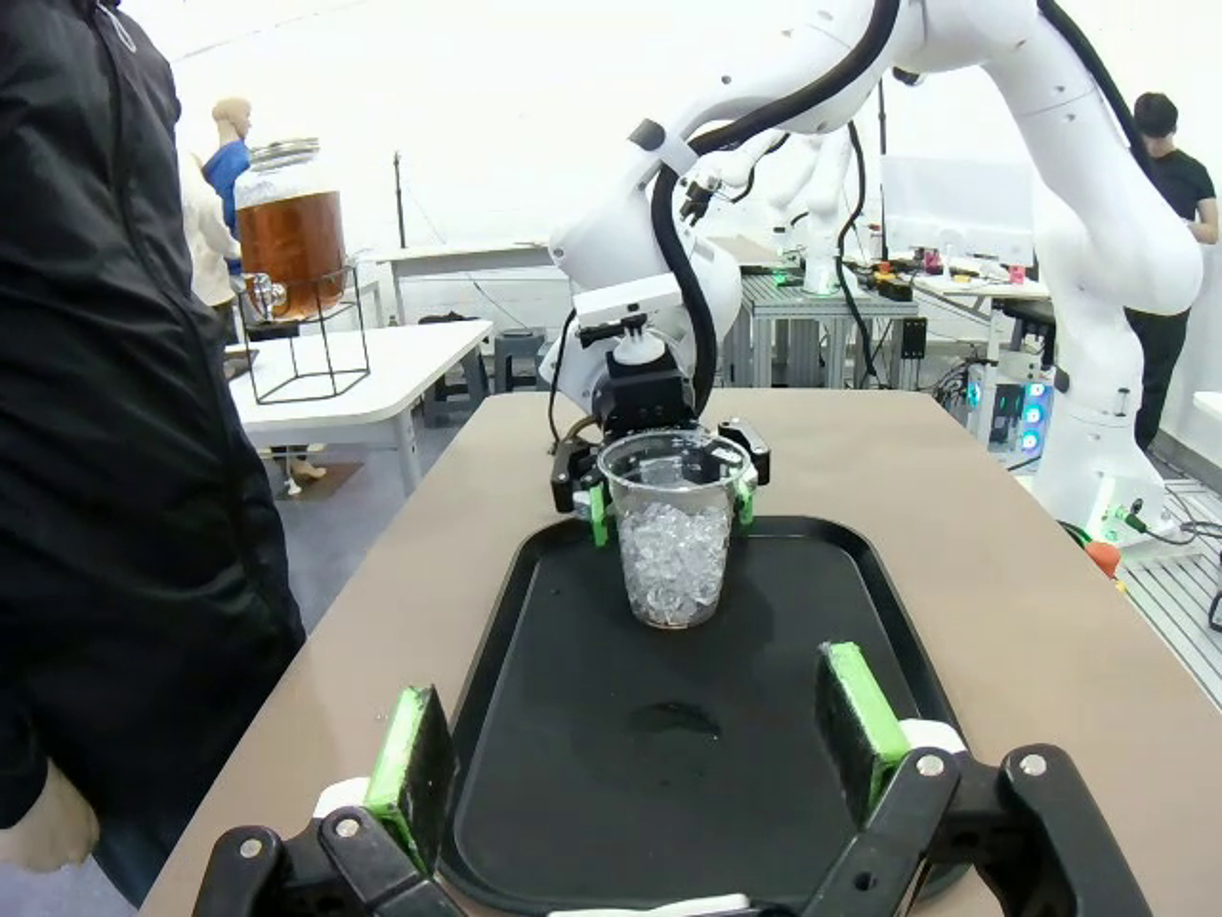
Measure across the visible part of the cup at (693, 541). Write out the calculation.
True size ≈ 12.4 cm
Endpoints: (669, 431), (710, 616)
Apparent size = √((710 − 669)² + (616 − 431)²) = 189 px
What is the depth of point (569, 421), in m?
0.805
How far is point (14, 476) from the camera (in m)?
0.274
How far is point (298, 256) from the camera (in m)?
0.859
